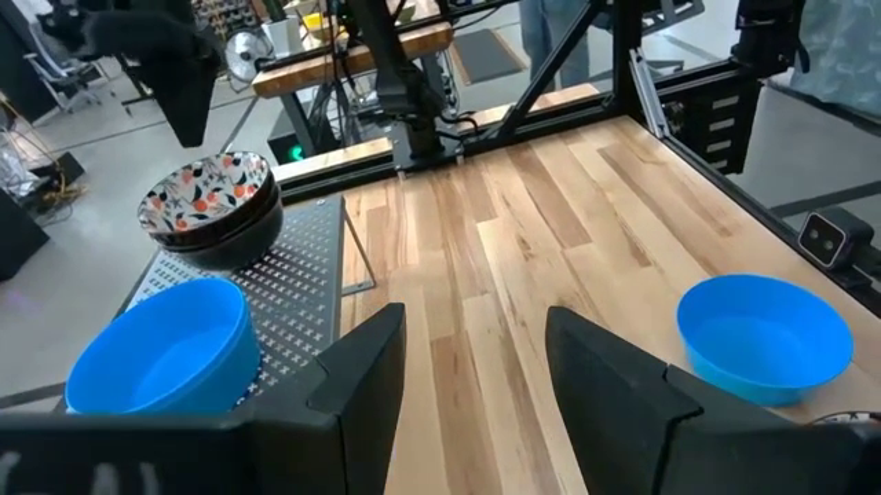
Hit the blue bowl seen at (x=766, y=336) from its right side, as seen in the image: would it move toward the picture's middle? yes
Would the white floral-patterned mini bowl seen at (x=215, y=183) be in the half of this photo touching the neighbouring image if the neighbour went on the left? yes
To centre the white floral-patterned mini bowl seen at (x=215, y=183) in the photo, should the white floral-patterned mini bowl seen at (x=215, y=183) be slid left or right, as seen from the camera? right
